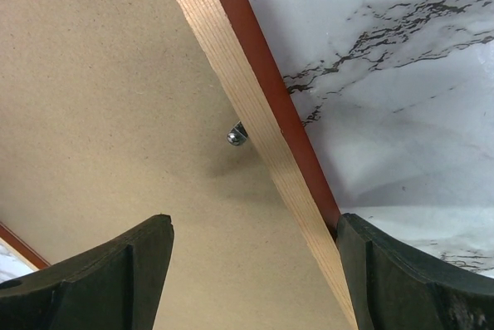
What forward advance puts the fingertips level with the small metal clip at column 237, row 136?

2.6 centimeters.

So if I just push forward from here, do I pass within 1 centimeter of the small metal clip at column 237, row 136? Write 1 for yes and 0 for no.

0

